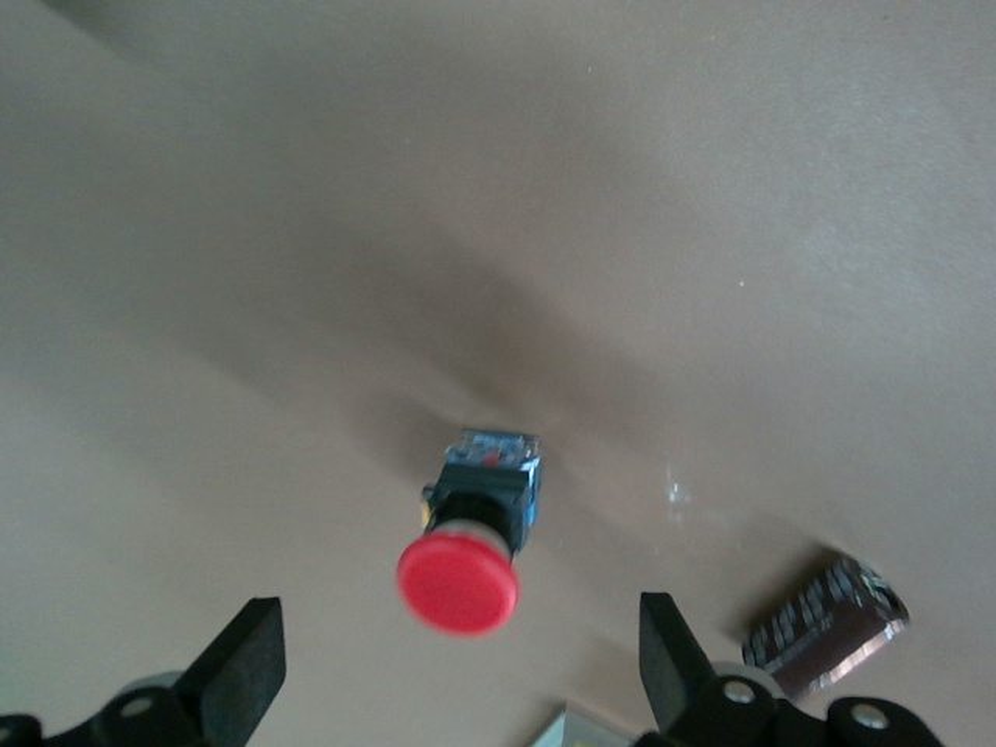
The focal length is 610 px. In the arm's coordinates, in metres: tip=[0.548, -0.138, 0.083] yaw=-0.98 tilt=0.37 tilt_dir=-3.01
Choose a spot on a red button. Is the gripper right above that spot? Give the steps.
Red button: at (455, 584)
Where the gripper would land: (481, 553)
Offset right in the picture ≈ -0.007 m
Offset up in the picture ≈ -0.009 m
Picture right, in the arm's axes = (cos(yaw), sin(yaw)) = (cos(-0.98), sin(-0.98)) = (0.557, -0.830)
Picture up, in the arm's axes = (-sin(yaw), cos(yaw)) = (0.830, 0.557)
Move = offset right * picture right + offset up * picture up = -0.007 * (0.557, -0.830) + (-0.009) * (0.830, 0.557) = (-0.011, 0.001) m
New position = tip + move = (0.548, -0.138) + (-0.011, 0.001) = (0.537, -0.137) m
Length of the move = sqrt((-0.011)^2 + 0.001^2) = 0.011 m
Lined up (within 0.02 m)? 0.011 < 0.02, so yes
